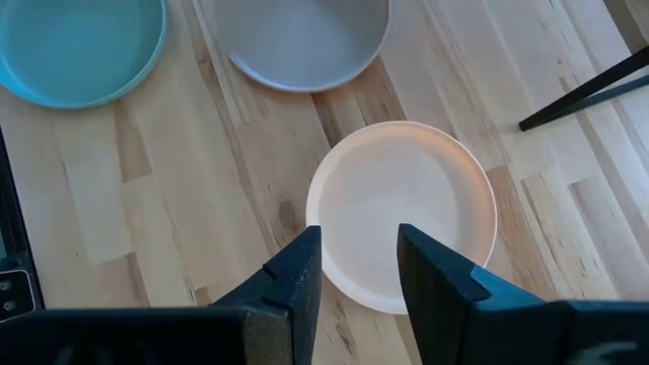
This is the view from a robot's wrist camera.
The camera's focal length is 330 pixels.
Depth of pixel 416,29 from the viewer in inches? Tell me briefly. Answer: From the lens, pixel 416,29 is about 14.5 in away.
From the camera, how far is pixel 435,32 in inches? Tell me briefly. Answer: Pixel 435,32 lies at roughly 14.5 in from the camera.
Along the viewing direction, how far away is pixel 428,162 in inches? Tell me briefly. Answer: In camera coordinates, pixel 428,162 has a depth of 13.6 in.
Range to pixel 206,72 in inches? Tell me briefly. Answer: The z-distance from the camera to pixel 206,72 is 14.0 in.
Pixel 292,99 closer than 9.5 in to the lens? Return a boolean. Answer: False
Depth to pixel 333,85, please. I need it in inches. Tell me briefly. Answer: The distance between the lens and pixel 333,85 is 13.8 in.
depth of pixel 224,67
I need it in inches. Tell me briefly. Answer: Pixel 224,67 is at a depth of 14.0 in.
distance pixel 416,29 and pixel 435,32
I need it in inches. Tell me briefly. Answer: Pixel 416,29 and pixel 435,32 are 0.9 in apart.
